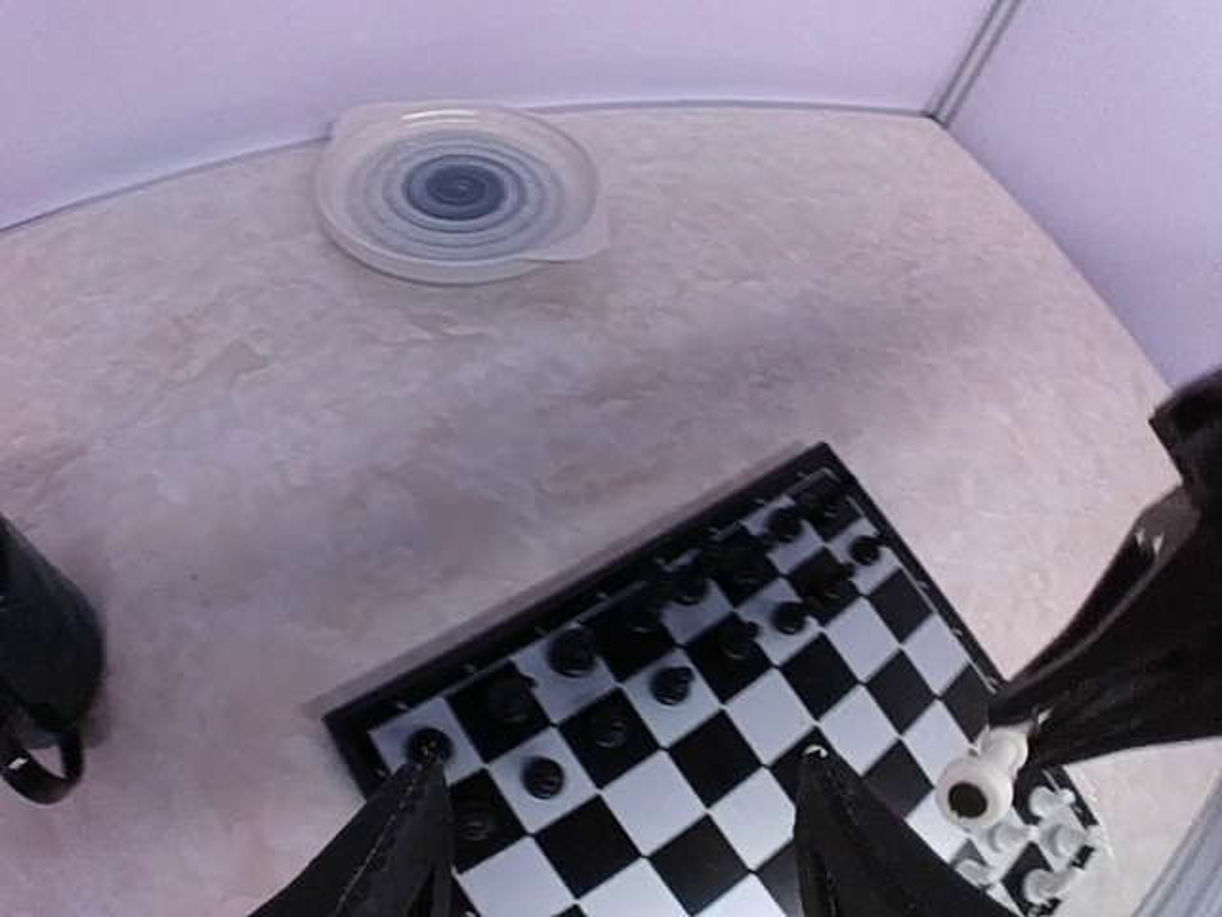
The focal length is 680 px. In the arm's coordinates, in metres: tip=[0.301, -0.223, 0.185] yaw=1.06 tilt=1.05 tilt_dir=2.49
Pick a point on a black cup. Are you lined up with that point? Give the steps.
Black cup: at (52, 648)
Going straight down, the gripper lands at: (522, 825)
Offset right in the picture ≈ -0.185 m
Offset up in the picture ≈ 0.035 m
Picture right, in the arm's axes = (cos(yaw), sin(yaw)) = (cos(1.06), sin(1.06)) = (0.489, 0.872)
Picture up, in the arm's axes = (-sin(yaw), cos(yaw)) = (-0.872, 0.489)
Move = offset right × picture right + offset up × picture up = -0.185 × (0.489, 0.872) + 0.035 × (-0.872, 0.489) = (-0.121, -0.144) m
New position = tip + move = (0.301, -0.223) + (-0.121, -0.144) = (0.180, -0.367) m
Length of the move = √((-0.121)² + (-0.144)²) = 0.188 m
Lined up (within 0.02 m)? 0.188 ≥ 0.02, so no
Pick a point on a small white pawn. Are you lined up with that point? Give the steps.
Small white pawn: at (1041, 887)
Going straight down, the gripper lands at: (522, 825)
Offset right in the picture ≈ 0.251 m
Offset up in the picture ≈ -0.060 m
Picture right, in the arm's axes = (cos(yaw), sin(yaw)) = (cos(1.06), sin(1.06)) = (0.489, 0.872)
Picture up, in the arm's axes = (-sin(yaw), cos(yaw)) = (-0.872, 0.489)
Move = offset right × picture right + offset up × picture up = 0.251 × (0.489, 0.872) + (-0.060) × (-0.872, 0.489) = (0.175, 0.190) m
New position = tip + move = (0.301, -0.223) + (0.175, 0.190) = (0.476, -0.033) m
Length of the move = √(0.175² + 0.190²) = 0.258 m
Lined up (within 0.02 m)? 0.258 ≥ 0.02, so no
